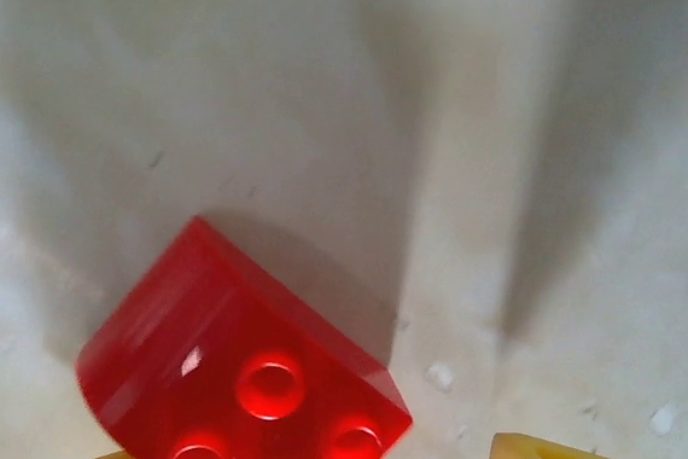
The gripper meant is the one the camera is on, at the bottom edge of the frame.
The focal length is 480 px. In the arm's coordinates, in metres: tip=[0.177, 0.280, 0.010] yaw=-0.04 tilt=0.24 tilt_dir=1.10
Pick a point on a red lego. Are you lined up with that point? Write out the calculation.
Red lego: at (214, 375)
Where the gripper would land: (345, 447)
Gap right in the picture ≈ -0.022 m
Gap up in the picture ≈ 0.027 m
Picture right, in the arm's axes = (cos(yaw), sin(yaw)) = (cos(-0.04), sin(-0.04)) = (0.999, -0.040)
Picture up, in the arm's axes = (-sin(yaw), cos(yaw)) = (0.040, 0.999)
Move = gap right * picture right + gap up * picture up = -0.022 * (0.999, -0.040) + 0.027 * (0.040, 0.999) = (-0.021, 0.028) m
Target = tip + move = (0.177, 0.280) + (-0.021, 0.028) = (0.156, 0.308) m
Length of the move = sqrt((-0.021)^2 + 0.028^2) = 0.035 m
Lined up (within 0.02 m)? 0.035 >= 0.02, so no
